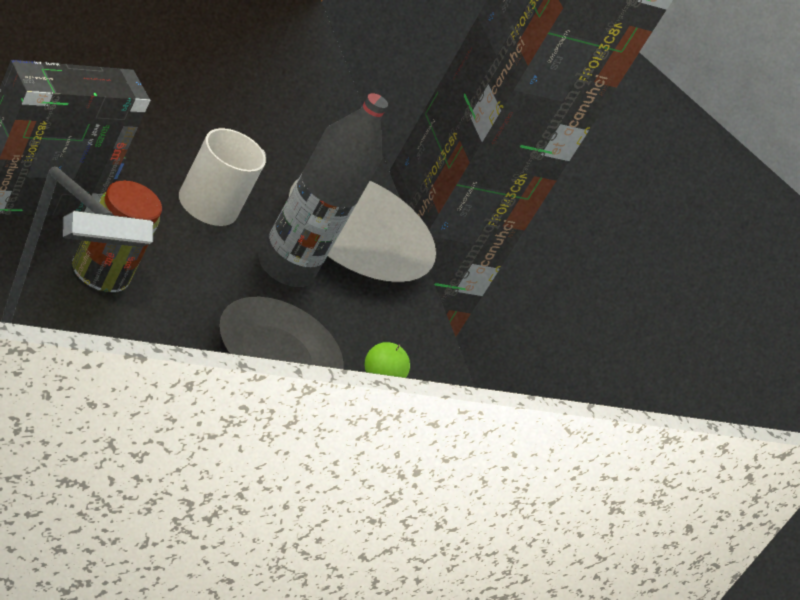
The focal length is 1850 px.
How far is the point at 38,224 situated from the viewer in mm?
2105

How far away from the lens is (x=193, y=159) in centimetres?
275.8

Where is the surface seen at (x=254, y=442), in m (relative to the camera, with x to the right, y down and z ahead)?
(-0.136, 0.133, 1.725)

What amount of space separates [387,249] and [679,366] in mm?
1979

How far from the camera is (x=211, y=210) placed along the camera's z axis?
2.643 metres

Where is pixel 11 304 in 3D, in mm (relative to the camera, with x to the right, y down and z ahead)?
(-452, 5, 2151)

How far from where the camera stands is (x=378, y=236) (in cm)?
282.0

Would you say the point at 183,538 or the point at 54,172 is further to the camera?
the point at 54,172

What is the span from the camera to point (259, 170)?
2626mm

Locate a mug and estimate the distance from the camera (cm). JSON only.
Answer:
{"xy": [222, 177], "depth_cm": 260.8}

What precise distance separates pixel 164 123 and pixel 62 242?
37.8cm

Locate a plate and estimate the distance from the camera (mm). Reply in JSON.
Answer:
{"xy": [277, 333], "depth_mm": 2537}

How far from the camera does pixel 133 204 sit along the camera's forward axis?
2382 millimetres

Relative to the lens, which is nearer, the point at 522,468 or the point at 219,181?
the point at 522,468

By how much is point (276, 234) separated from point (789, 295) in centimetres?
283.9

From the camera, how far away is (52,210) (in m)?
2.505

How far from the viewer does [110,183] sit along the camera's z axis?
99.11 inches

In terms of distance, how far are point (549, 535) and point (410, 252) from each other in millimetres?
925

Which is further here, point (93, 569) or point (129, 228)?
point (129, 228)
